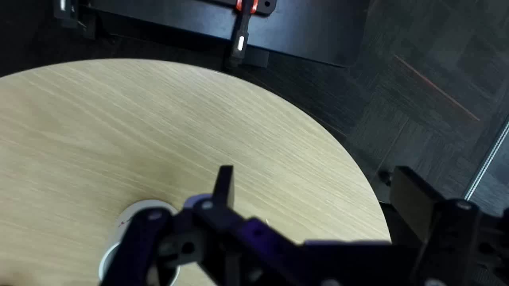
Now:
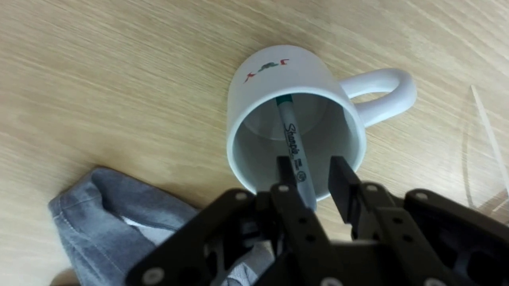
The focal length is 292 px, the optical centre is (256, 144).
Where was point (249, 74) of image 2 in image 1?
[121, 222]
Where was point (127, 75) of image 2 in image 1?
[42, 218]
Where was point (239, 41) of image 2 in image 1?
[123, 197]
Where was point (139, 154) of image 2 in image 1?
[40, 274]
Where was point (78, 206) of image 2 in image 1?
out of view
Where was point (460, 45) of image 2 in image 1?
[253, 198]
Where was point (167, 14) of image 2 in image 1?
[77, 183]
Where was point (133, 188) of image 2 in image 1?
out of view
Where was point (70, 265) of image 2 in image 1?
out of view
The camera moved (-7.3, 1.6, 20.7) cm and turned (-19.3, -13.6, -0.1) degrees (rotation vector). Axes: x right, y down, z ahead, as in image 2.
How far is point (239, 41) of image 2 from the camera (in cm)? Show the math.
Match in image 1: (123, 197)
Lens distortion: small
With the camera's turn undone = (123, 197) rotated by (19.3, 13.6, 0.1) degrees = (201, 97)
Disparity in y = 97 − 41 = 56 px
Pixels from centre = 97 − 144 = -47 px
Depth = (focal length × move down − pixels from centre × move ahead) ÷ disparity = (292 × 1.6 − (-47) × 20.7) ÷ 56 = (467.2 − (-972.9)) ÷ 56 = 1440.1 ÷ 56 = 25.7 cm
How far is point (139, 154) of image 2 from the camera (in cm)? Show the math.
Match in image 1: (40, 274)
Lens distortion: small
With the camera's turn undone = (40, 274) rotated by (19.3, 13.6, 0.1) degrees = (144, 159)
Disparity in x = 144 − 139 = 5 px, too small to triangulate
Estimated depth ≈ 30.3 cm
